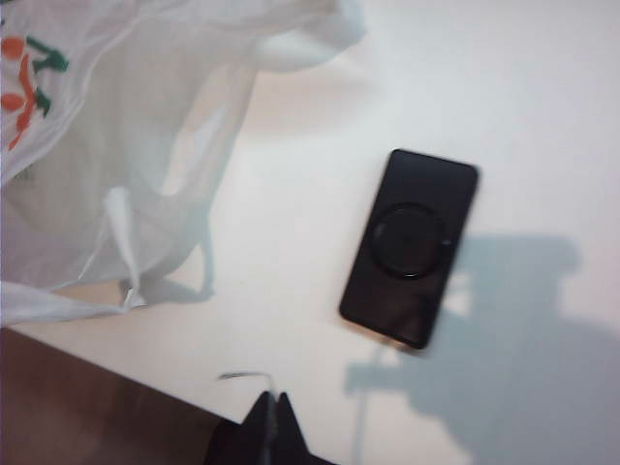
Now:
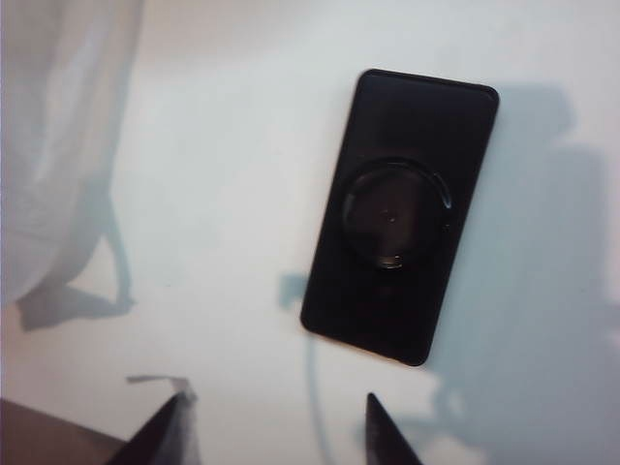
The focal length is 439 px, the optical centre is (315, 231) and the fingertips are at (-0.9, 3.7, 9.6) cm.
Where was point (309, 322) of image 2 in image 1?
[345, 309]
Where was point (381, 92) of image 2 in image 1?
[403, 163]
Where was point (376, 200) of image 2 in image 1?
[398, 228]
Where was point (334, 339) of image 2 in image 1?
[362, 326]
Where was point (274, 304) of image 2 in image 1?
[319, 301]
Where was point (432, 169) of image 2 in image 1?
[436, 212]
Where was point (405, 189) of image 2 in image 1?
[418, 223]
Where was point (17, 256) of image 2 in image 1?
[150, 241]
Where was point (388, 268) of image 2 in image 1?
[404, 274]
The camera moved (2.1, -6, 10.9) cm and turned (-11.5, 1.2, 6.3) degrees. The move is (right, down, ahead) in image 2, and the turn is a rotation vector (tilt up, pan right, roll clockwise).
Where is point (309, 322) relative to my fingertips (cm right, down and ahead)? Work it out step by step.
Same point in image 1: (345, 309)
Lens distortion: small
Corrected for the turn = (345, 309) rotated by (11.5, -1.2, -6.3) degrees = (339, 217)
Disparity in y = 217 - 322 = -105 px
Pixels from centre = 217 - 231 = -14 px
Depth = (focal length * move down - pixels from centre * move ahead) / disparity = (439 * (-6) - (-14) * 10.9) / (-105) = (-2634 - (-152.6)) / (-105) = -2481.4 / (-105) = 23.6 cm
Right of the camera = (x - centre x) * depth / focal length = (309 - 315) * 23.6 / 439 = -0.3 cm
Down from the camera = (y - centre y) * depth / focal length = (322 - 231) * 23.6 / 439 = 4.9 cm
Offset = (right, down, depth) - fingertips = (-0.3, 4.9, 23.6) - (-0.9, 3.7, 9.6) = (0.6, 1.2, 14.0) cm
Would closing now pinch that exact spot? no
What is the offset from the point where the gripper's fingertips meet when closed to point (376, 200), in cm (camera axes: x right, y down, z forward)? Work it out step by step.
Same point in image 1: (398, 228)
Lens distortion: small
Corrected for the turn = (398, 228) rotated by (11.5, -1.2, -6.3) degrees = (385, 130)
Disparity in y = 130 - 200 = -70 px
Pixels from centre = 130 - 231 = -101 px
Depth = (focal length * move down - pixels from centre * move ahead) / disparity = (439 * (-6) - (-101) * 10.9) / (-70) = (-2634 - (-1100.9)) / (-70) = -1533.1 / (-70) = 21.9 cm
Right of the camera = (x - centre x) * depth / focal length = (376 - 315) * 21.9 / 439 = 3.0 cm
Down from the camera = (y - centre y) * depth / focal length = (200 - 231) * 21.9 / 439 = -1.5 cm
Offset = (right, down, depth) - fingertips = (3.0, -1.5, 21.9) - (-0.9, 3.7, 9.6) = (3.9, -5.2, 12.3) cm
Would closing now pinch that exact spot? no
